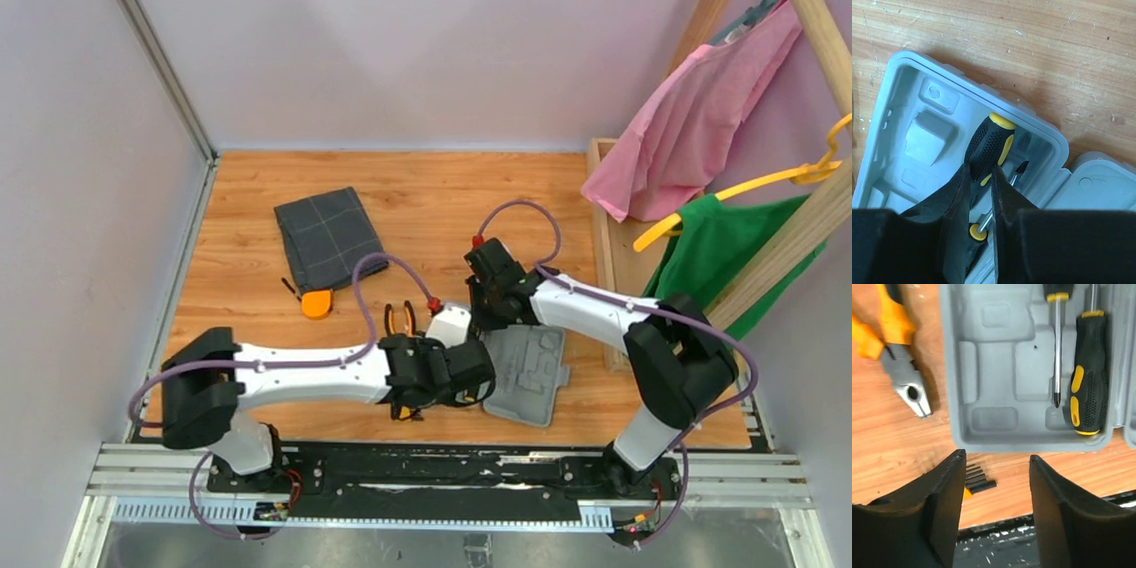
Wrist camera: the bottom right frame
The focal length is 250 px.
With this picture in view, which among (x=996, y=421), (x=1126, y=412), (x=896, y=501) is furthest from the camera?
(x=996, y=421)

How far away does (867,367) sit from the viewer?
0.667 feet

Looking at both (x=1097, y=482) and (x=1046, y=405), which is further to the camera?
(x=1097, y=482)

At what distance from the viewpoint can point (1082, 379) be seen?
0.561 feet

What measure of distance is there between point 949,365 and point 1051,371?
73 mm

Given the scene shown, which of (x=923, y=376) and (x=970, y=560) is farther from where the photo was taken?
(x=970, y=560)

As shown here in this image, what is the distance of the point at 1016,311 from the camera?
0.18 metres

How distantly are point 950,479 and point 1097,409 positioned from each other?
0.12 m

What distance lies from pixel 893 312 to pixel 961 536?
20.4 centimetres

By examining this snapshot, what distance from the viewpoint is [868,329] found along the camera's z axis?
179 millimetres

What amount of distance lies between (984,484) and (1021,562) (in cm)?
9.5

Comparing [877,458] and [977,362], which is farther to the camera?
[877,458]

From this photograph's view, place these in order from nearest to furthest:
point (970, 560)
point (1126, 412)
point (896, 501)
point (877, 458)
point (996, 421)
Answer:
point (896, 501)
point (1126, 412)
point (996, 421)
point (877, 458)
point (970, 560)

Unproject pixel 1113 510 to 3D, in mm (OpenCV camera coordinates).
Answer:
(33, 23, 67)

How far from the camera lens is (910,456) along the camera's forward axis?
0.728 ft

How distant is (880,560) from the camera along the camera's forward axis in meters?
0.06

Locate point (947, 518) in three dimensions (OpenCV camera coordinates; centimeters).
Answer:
(-2.0, 4.0, 10.7)

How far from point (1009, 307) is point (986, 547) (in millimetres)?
216

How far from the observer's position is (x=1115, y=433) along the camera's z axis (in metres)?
0.20

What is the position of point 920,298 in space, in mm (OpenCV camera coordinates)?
(-55, -96, 187)

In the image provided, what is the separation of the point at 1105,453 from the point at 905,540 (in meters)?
0.19

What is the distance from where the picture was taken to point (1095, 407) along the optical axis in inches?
6.73

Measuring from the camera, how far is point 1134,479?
0.21m
